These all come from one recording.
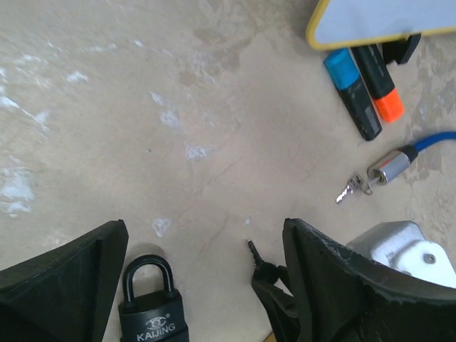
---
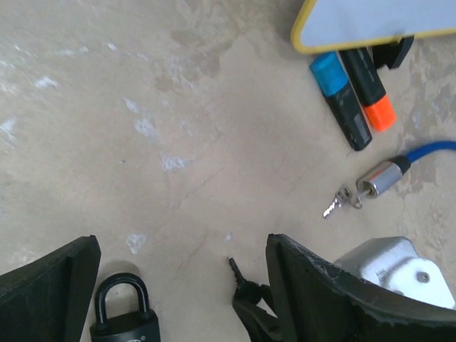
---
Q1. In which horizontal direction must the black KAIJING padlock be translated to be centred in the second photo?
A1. right

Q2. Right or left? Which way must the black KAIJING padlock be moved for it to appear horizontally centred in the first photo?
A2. right

